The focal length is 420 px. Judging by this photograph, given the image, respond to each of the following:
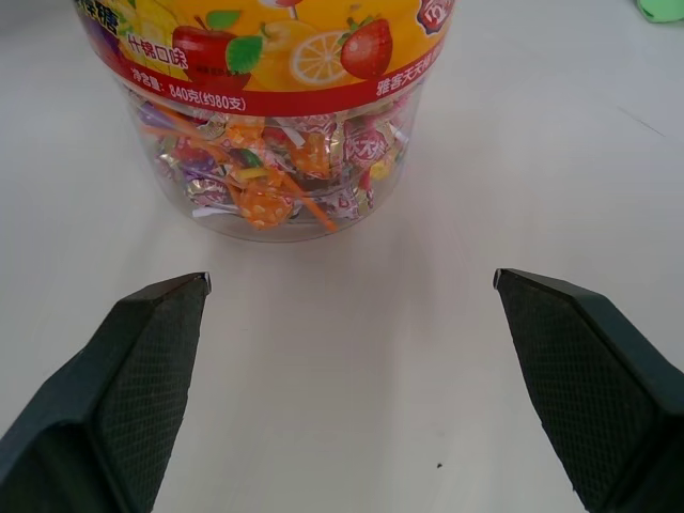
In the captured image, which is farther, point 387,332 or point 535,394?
point 387,332

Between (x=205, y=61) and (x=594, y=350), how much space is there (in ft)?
0.387

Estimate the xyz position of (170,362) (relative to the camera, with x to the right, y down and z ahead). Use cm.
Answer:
(-3.0, 2.0, 7.7)

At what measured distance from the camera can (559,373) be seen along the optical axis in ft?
0.246

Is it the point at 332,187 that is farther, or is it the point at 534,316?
the point at 332,187

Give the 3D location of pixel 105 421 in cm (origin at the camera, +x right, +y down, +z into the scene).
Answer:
(-3.1, 2.3, 5.7)

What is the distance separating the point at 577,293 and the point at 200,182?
6.20 inches

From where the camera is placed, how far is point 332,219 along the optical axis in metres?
0.208

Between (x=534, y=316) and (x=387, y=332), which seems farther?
(x=387, y=332)

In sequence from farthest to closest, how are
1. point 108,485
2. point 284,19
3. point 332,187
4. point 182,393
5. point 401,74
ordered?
point 332,187 > point 401,74 > point 284,19 > point 182,393 > point 108,485

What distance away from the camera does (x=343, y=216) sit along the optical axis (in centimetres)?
21.0

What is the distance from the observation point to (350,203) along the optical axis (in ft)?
0.671

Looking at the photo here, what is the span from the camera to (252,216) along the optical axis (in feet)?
0.644

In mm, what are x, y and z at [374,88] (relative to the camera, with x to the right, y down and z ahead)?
(14, -57, 144)

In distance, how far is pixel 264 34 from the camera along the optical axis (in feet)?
0.372

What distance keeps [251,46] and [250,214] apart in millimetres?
90

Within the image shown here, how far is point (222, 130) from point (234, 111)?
1.8 centimetres

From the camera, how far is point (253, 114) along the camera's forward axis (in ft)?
0.453

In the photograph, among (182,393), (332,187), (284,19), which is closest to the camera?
(182,393)

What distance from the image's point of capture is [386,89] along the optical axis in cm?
14.9

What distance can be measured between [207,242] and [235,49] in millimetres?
108

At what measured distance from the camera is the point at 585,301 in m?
0.073
